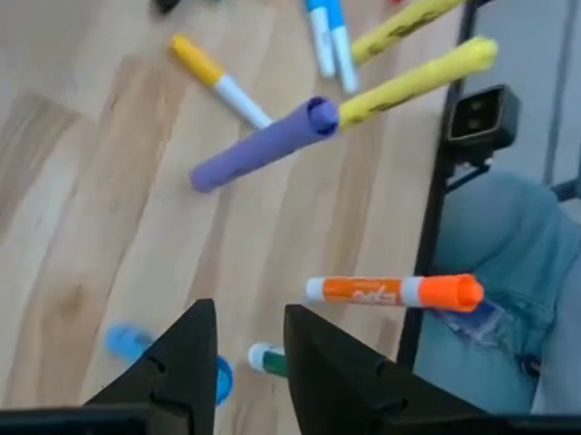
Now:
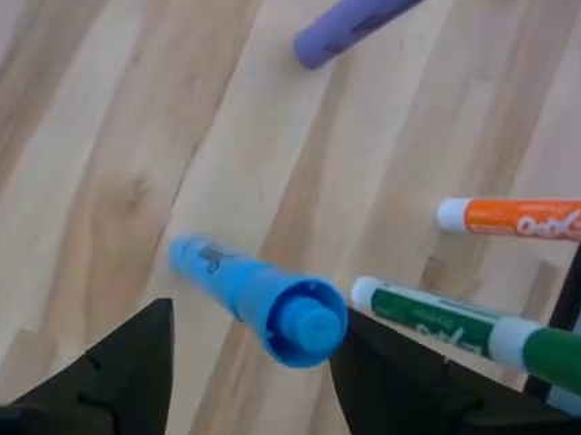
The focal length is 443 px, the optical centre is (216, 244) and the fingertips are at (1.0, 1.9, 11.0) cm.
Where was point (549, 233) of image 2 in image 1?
[371, 301]
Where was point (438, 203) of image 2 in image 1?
[306, 281]
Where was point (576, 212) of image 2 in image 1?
[382, 287]
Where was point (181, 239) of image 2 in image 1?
[115, 328]
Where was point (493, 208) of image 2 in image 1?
[337, 285]
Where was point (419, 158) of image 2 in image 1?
[288, 251]
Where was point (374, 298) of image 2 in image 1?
[264, 358]
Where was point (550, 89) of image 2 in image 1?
[372, 195]
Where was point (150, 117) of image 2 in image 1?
[86, 235]
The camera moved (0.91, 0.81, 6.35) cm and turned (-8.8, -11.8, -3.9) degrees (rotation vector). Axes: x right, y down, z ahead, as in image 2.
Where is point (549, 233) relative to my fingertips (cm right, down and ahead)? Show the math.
Match in image 1: (371, 301)
Lens distortion: small
Without the rotation = (371, 301) rotated by (8.8, 11.8, 3.9) degrees = (478, 249)
Parallax in x = 478 − 549 = -71 px
Pixels from centre = 478 − 216 = 262 px
Depth = (focal length × move right − pixels from centre × move ahead) ÷ parallax = (443 × 0.91 − 262 × 6.35) ÷ (-71) = (403.13 − 1663.7) ÷ (-71) = -1260.57 ÷ (-71) = 17.8 cm
Right of the camera ≈ 13.6 cm
Down from the camera ≈ -0.5 cm
Offset = (right, down, depth) − fingertips = (13.6, -0.5, 17.8) − (1.0, 1.9, 11.0) = (12.6, -2.4, 6.8) cm
Between the fingers? no
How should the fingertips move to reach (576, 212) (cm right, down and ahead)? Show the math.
Match in image 1: (382, 287)
Lens distortion: small
Without the rotation = (382, 287) rotated by (8.8, 11.8, 3.9) degrees = (494, 235)
Parallax in x = 494 − 576 = -82 px
Pixels from centre = 494 − 216 = 278 px
Depth = (focal length × move right − pixels from centre × move ahead) ÷ parallax = (443 × 0.91 − 278 × 6.35) ÷ (-82) = (403.13 − 1765.3) ÷ (-82) = -1362.17 ÷ (-82) = 16.6 cm
Right of the camera ≈ 13.7 cm
Down from the camera ≈ -1.2 cm
Offset = (right, down, depth) − fingertips = (13.7, -1.2, 16.6) − (1.0, 1.9, 11.0) = (12.7, -3.1, 5.6) cm
Between the fingers? no
